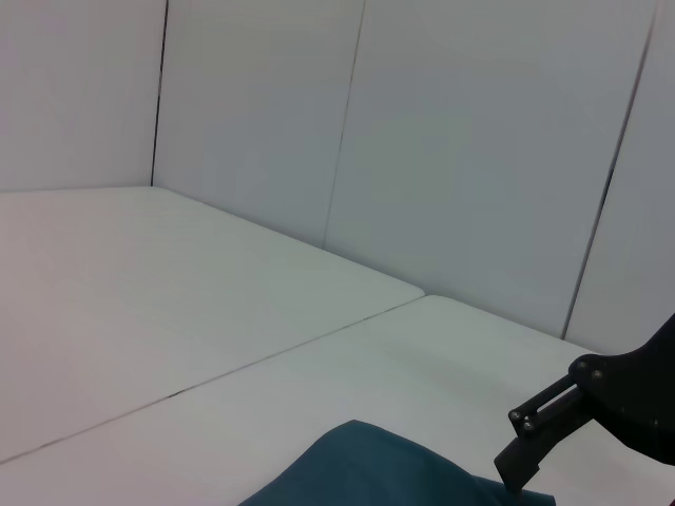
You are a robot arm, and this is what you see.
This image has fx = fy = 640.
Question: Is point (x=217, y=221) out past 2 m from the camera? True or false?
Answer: False

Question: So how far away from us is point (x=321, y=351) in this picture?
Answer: 64.8 cm

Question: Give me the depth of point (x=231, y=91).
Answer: 108.0 cm

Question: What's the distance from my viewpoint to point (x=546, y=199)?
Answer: 81.2 cm

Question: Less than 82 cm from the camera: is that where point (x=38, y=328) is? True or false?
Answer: True

